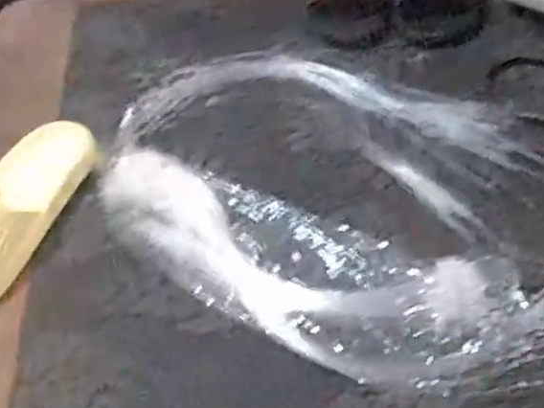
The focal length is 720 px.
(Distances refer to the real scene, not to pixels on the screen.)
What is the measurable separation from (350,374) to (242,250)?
15.8 cm

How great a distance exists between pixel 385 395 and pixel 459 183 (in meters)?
0.247

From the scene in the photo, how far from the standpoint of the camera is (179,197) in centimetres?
69.6

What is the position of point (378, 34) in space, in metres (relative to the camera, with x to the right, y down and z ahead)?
(0.130, -0.206, 0.868)

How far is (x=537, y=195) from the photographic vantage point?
67.9cm

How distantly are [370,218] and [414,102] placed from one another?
0.180 meters

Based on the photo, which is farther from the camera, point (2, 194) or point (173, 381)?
point (2, 194)

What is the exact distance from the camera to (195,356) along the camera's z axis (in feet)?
1.926

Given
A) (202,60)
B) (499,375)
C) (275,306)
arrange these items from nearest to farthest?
(499,375)
(275,306)
(202,60)

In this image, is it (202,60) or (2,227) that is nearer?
(2,227)

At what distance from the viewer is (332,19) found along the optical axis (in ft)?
2.869

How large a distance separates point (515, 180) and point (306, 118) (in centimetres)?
22.9

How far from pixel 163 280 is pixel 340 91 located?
0.976 ft

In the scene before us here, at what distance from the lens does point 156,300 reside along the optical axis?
0.630 meters

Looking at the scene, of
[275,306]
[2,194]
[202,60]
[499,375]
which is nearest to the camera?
[499,375]

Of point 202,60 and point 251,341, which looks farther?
point 202,60

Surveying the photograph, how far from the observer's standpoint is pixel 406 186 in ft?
2.268

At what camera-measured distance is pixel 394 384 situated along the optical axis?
1.806ft

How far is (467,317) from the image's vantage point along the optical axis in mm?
574

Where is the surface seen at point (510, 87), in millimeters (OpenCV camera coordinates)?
(257, -126, 765)

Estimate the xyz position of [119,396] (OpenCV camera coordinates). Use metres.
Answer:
(-0.120, 0.153, 0.579)

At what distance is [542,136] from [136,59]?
49.3 centimetres

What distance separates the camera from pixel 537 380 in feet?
1.765
